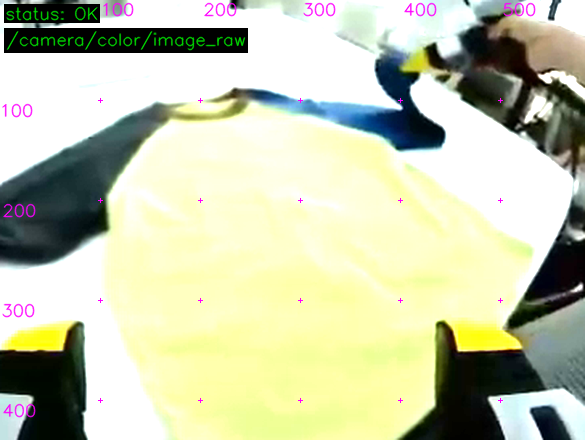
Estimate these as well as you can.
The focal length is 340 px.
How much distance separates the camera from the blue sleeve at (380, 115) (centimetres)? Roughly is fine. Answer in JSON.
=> {"result_cm": 48}
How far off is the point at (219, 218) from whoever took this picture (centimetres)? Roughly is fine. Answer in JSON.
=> {"result_cm": 27}
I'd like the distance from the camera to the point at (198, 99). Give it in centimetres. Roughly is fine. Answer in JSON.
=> {"result_cm": 44}
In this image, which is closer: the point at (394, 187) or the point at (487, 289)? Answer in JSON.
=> {"result": "point at (487, 289)"}
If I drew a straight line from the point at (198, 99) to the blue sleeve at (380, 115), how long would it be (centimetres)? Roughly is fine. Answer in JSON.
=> {"result_cm": 27}
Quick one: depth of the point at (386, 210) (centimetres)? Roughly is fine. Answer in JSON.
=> {"result_cm": 32}
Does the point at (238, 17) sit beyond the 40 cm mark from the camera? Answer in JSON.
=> {"result": true}
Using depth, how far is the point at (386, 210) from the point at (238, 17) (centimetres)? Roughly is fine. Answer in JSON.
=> {"result_cm": 94}
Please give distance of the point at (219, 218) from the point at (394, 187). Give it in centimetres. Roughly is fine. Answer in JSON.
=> {"result_cm": 19}
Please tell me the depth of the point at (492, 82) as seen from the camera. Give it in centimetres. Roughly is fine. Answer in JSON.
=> {"result_cm": 206}
